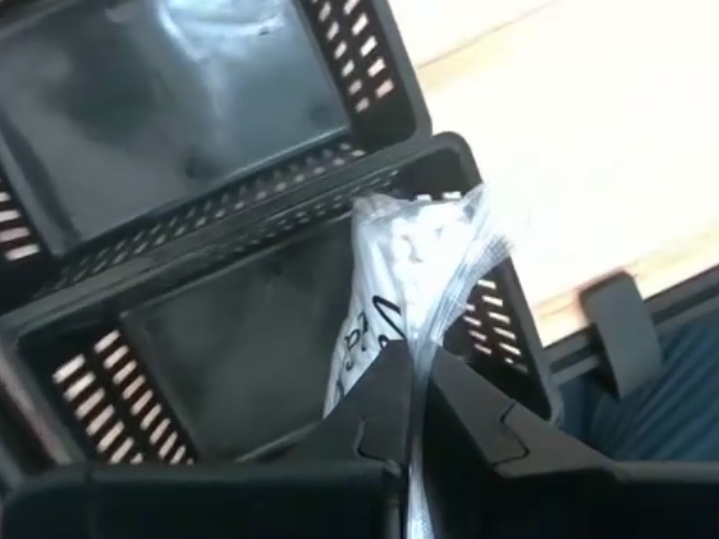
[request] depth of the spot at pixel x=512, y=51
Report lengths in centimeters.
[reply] Close to 20.5 cm.
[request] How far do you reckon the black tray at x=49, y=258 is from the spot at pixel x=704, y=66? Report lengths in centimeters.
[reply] Somewhere around 29.0 cm.
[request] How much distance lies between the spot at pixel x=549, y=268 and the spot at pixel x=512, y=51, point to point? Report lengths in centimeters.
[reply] Best guess: 9.7 cm.
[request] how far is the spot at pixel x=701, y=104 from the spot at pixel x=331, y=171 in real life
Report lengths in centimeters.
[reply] The distance is about 18.3 cm.
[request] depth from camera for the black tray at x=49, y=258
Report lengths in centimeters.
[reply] 19.1 cm or so.
